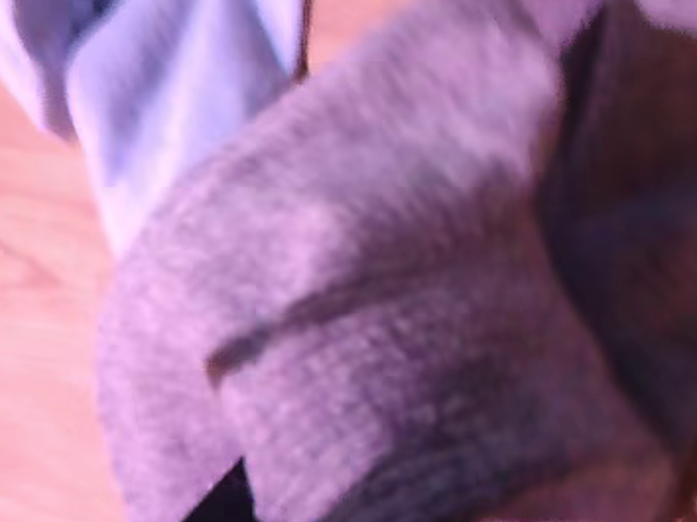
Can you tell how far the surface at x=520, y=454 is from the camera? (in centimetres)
9.9 cm.
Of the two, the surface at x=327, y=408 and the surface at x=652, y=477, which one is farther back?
The surface at x=652, y=477.
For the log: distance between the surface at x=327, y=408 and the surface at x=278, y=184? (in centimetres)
3.9 cm.
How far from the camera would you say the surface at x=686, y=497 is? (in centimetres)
18.7 cm.
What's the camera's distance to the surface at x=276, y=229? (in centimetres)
11.7 cm.
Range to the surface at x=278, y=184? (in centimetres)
12.4 cm.
